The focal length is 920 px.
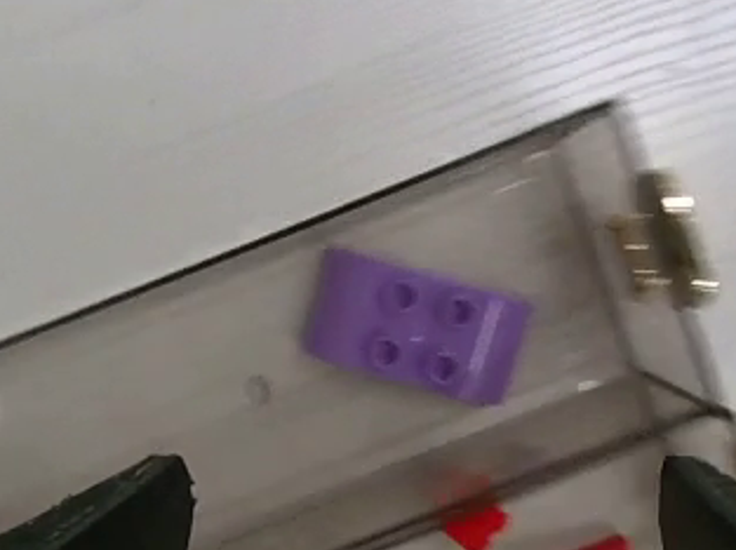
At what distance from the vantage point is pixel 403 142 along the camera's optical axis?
0.894 feet

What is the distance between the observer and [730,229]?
0.27 meters

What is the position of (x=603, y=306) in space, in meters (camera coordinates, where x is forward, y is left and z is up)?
(0.274, -0.071, -0.010)

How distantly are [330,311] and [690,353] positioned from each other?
0.364ft

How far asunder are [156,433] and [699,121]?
0.611 feet

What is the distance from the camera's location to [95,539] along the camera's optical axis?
113mm

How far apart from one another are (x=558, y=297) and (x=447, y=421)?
50mm

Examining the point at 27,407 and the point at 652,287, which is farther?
the point at 27,407

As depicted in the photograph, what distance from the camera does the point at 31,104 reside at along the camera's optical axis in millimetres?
273

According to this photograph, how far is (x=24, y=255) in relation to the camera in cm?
27.4

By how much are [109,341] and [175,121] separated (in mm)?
66

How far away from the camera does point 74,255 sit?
0.900 ft

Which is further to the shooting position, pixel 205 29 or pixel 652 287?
pixel 205 29

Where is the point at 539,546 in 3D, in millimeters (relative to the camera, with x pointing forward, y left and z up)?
(276, -53, -84)

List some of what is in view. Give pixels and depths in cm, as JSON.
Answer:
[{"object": "flat studded purple brick", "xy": [417, 323], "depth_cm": 25.3}]

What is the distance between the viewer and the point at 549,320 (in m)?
0.27

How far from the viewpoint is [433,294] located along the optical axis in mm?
253

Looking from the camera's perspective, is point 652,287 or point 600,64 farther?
point 600,64
